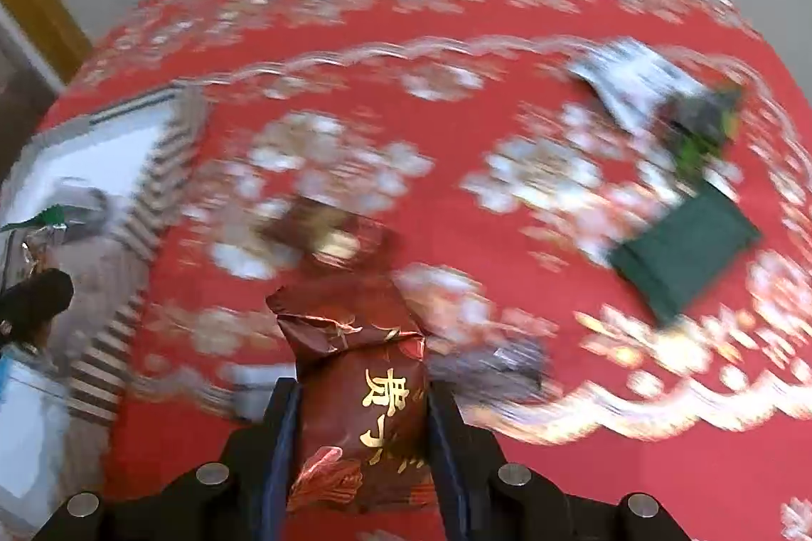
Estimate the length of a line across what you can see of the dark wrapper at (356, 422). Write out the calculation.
Actual size: about 7.0 cm
Opposite edges: (341, 274), (365, 510)
Size in the image = sqrt((365 - 341)^2 + (510 - 274)^2) = 237 px
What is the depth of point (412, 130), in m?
0.255
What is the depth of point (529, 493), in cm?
7.2
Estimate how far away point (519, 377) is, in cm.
17.3
